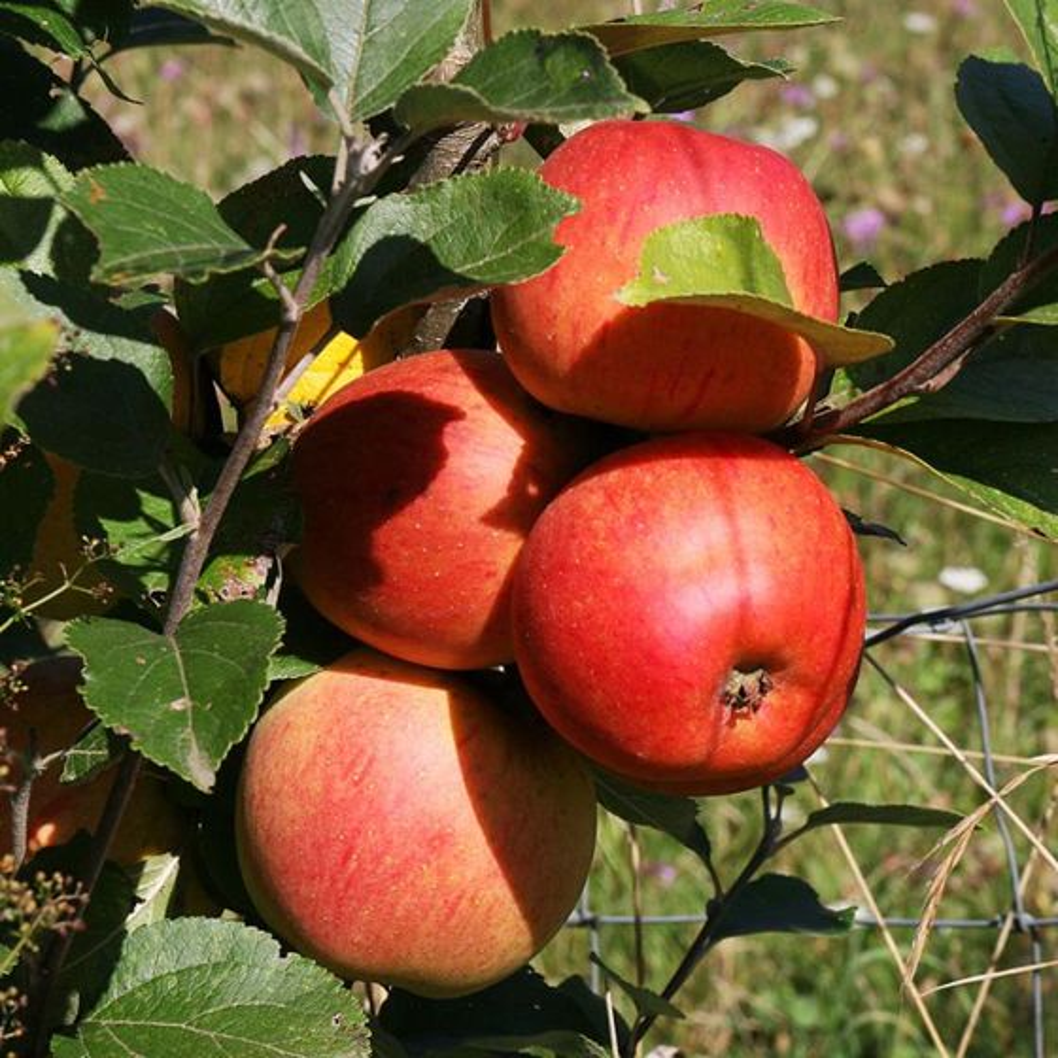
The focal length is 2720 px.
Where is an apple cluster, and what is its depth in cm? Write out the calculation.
Pixel: (556, 582)
Edge pixels: (352, 975), (767, 152)
Size in the image = sqrt((767 - 352)**2 + (975 - 152)**2) = 922 px
Physical size ~ 19.2 cm
Depth = focal length * physical size / size in the image = 2720 * 19.2 / 922 = 56.6 cm
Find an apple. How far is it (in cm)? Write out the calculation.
Pixel: (410, 826)
Edge pixels: (248, 754), (577, 898)
Size in the image = sqrt((577 - 248)**2 + (898 - 754)**2) = 359 px
Physical size ~ 7.7 cm
Depth = focal length * physical size / size in the image = 2720 * 7.7 / 359 = 58.3 cm
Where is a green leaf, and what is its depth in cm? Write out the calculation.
Pixel: (735, 282)
Edge pixels: (647, 240), (887, 350)
Size in the image = sqrt((887 - 647)**2 + (350 - 240)**2) = 264 px
Physical size ~ 5.0 cm
Depth = focal length * physical size / size in the image = 2720 * 5.0 / 264 = 51.5 cm
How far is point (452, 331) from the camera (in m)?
0.627
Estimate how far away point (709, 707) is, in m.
0.540
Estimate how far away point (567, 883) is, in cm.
60.6
